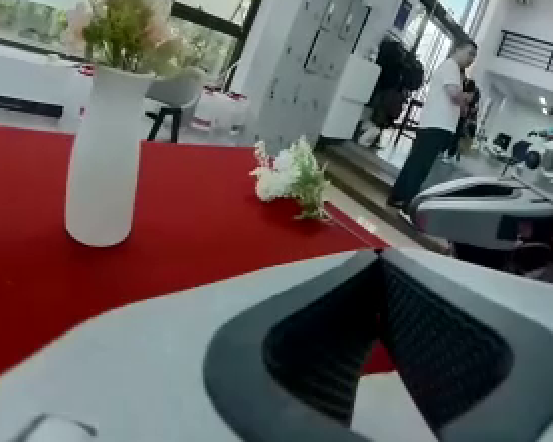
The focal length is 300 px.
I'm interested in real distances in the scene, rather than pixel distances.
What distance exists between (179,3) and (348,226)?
2.942 meters

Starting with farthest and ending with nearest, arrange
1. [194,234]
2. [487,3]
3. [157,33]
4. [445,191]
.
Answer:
[487,3], [194,234], [157,33], [445,191]

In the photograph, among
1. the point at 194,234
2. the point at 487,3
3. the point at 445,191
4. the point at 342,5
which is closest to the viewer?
the point at 445,191

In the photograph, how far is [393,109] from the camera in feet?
11.770

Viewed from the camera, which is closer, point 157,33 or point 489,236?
point 489,236

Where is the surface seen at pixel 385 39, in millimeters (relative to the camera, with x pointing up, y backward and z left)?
(2289, -3227, -1303)

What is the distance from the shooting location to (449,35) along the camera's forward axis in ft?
11.718

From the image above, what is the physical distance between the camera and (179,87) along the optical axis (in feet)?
5.869

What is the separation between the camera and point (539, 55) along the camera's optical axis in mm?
2953

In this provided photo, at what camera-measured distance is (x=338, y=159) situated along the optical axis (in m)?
3.540

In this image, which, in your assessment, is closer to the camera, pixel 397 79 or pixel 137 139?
pixel 137 139

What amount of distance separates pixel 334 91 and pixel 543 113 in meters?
3.395

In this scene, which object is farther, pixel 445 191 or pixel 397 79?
pixel 397 79

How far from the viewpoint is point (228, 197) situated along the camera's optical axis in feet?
2.217

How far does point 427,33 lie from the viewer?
3.523 meters

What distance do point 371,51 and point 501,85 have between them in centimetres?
252.3

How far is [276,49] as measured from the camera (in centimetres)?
257.7

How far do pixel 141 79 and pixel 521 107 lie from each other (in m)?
5.223

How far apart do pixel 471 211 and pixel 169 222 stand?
1.548ft

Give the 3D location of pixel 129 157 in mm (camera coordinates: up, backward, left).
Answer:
(70, -400, 191)

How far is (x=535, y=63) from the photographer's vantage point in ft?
9.998

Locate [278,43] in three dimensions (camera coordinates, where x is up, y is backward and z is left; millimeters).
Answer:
(1607, -2544, 66)

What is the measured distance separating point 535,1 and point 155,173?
222.69 inches
